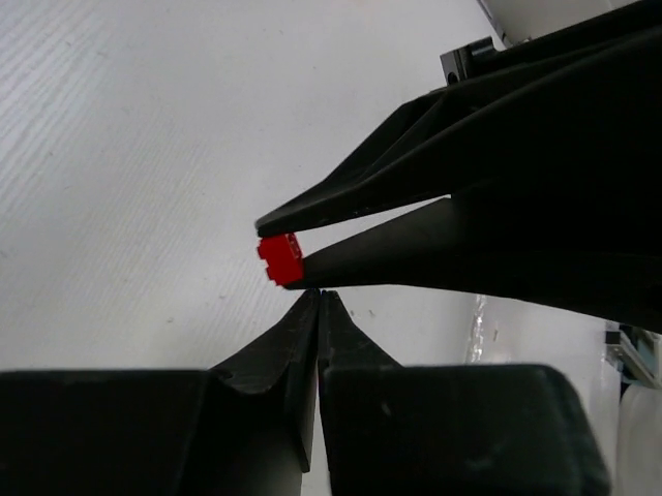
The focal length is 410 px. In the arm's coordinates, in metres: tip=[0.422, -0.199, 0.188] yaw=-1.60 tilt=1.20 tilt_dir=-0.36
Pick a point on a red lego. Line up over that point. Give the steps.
Red lego: pixel (281, 252)
Going straight down, the gripper lands at: (318, 297)
Offset right in the image ≈ -0.020 m
Offset up in the image ≈ 0.013 m
Image right, in the arm's axes = (cos(yaw), sin(yaw)) = (cos(-1.60), sin(-1.60)) = (-0.029, -1.000)
Image up, in the arm's axes = (-sin(yaw), cos(yaw)) = (1.000, -0.029)
Move = offset right * image right + offset up * image up = -0.020 * (-0.029, -1.000) + 0.013 * (1.000, -0.029) = (0.014, 0.020) m
New position = tip + move = (0.422, -0.199) + (0.014, 0.020) = (0.436, -0.179) m
Distance to move = sqrt(0.014^2 + 0.020^2) = 0.024 m
Lined up before the move (within 0.02 m)? 0.024 >= 0.02, so no
